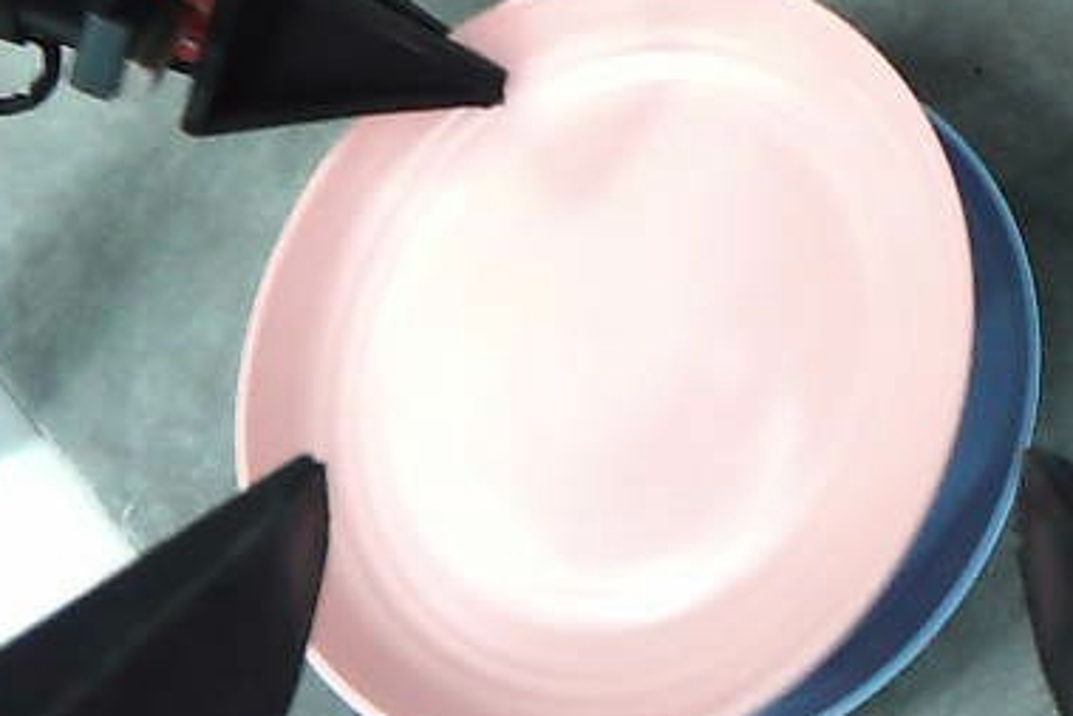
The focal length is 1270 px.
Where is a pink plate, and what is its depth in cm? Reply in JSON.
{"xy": [618, 341], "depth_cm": 33.7}
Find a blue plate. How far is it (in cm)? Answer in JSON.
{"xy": [975, 496], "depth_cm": 29.9}
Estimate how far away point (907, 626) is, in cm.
29.3
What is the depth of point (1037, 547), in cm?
11.4
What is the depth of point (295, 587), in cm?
11.3
